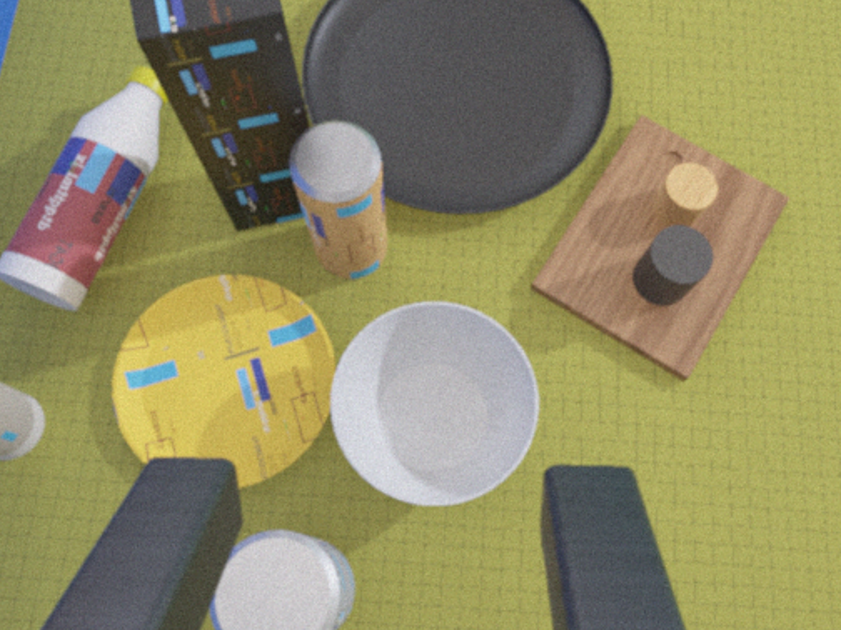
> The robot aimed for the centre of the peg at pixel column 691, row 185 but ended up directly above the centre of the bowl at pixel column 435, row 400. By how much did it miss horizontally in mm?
243
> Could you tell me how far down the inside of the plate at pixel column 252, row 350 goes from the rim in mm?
8
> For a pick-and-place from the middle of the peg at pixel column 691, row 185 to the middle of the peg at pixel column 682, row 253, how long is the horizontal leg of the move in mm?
60
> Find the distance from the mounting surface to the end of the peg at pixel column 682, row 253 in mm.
47
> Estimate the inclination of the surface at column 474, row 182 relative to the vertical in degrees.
88
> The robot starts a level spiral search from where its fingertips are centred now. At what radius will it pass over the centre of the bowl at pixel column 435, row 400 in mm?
91
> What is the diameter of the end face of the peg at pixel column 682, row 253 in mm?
42
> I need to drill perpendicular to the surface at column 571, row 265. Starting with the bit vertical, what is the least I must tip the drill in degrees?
0
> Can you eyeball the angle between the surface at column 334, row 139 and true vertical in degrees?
90
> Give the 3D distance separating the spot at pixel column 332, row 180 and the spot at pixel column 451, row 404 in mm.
183
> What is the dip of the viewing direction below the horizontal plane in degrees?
72
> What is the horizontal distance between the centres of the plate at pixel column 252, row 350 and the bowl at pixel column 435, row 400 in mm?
146
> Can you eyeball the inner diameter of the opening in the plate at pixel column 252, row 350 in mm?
147
